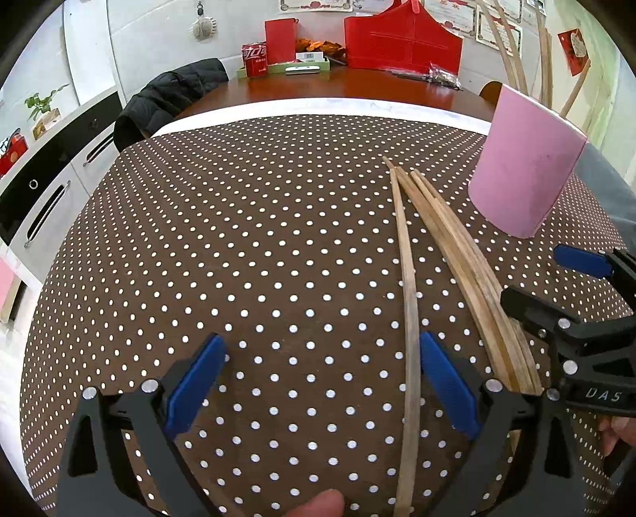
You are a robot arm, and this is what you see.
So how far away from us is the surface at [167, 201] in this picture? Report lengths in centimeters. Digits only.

18.2

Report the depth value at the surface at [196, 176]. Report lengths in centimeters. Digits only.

20.1

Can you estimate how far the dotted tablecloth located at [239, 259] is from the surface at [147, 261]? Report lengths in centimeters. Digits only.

7.3

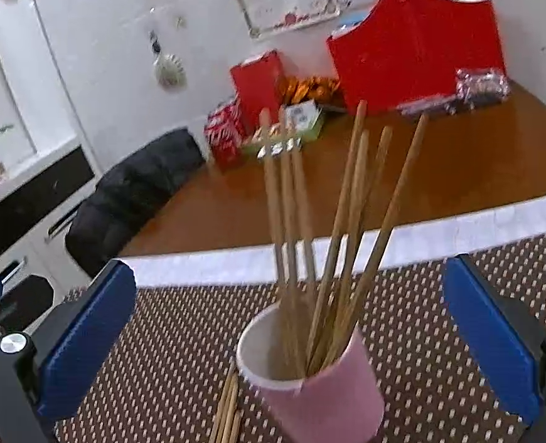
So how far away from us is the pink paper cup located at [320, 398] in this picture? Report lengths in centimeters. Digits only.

21.8

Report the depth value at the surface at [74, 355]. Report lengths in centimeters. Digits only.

8.0

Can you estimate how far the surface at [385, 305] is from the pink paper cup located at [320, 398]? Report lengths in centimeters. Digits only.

18.1

